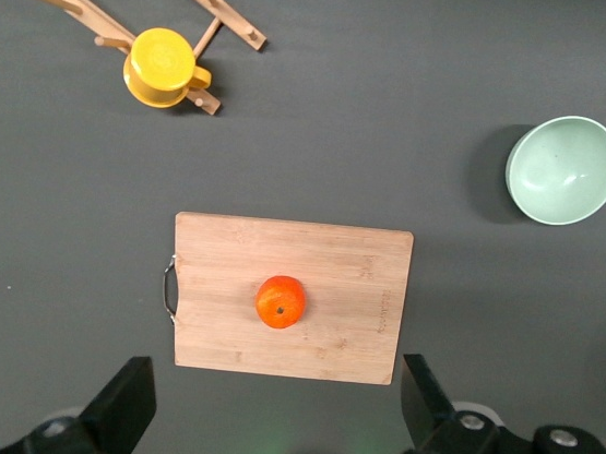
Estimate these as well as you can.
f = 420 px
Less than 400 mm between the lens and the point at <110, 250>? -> no
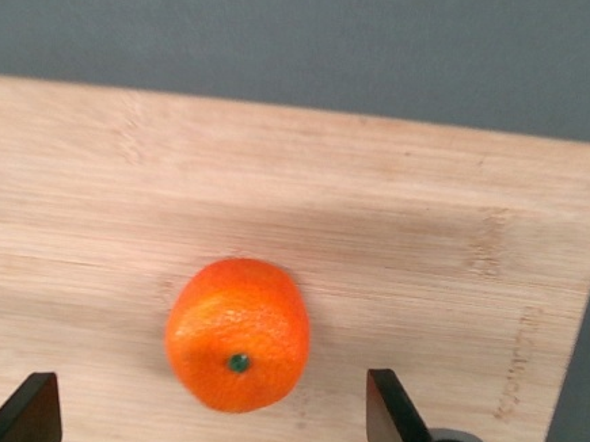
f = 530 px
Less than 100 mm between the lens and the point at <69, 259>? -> no
